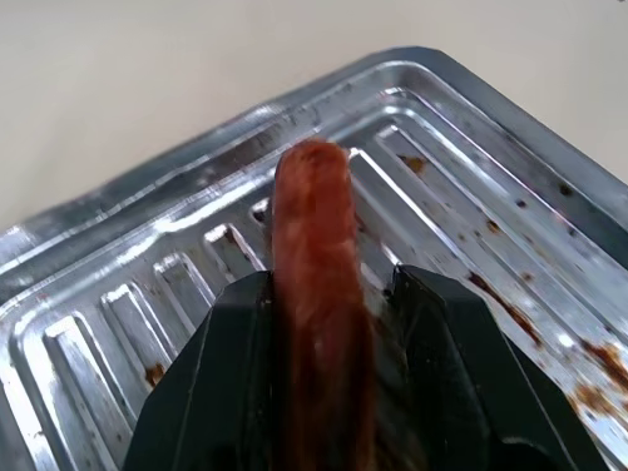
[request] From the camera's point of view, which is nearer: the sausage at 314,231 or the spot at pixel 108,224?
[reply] Should be the sausage at 314,231.
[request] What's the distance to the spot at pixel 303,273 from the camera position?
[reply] The spot at pixel 303,273 sits about 85 millimetres away.
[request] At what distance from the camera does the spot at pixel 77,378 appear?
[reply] Somewhere near 102 millimetres.
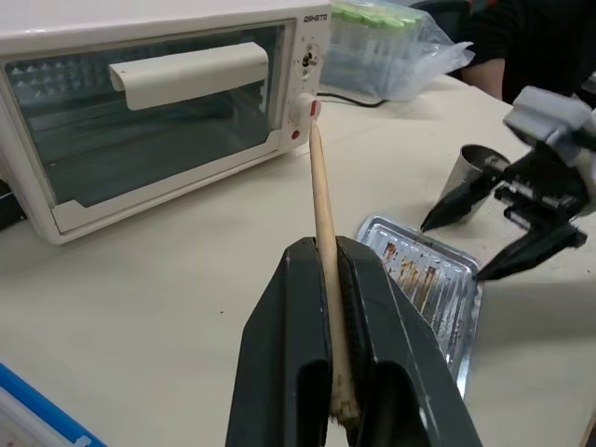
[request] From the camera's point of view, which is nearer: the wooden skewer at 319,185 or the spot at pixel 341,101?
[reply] Should be the wooden skewer at 319,185.
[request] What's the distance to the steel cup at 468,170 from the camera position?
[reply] The steel cup at 468,170 sits about 409 millimetres away.
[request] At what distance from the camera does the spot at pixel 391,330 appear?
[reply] Somewhere near 64 millimetres.
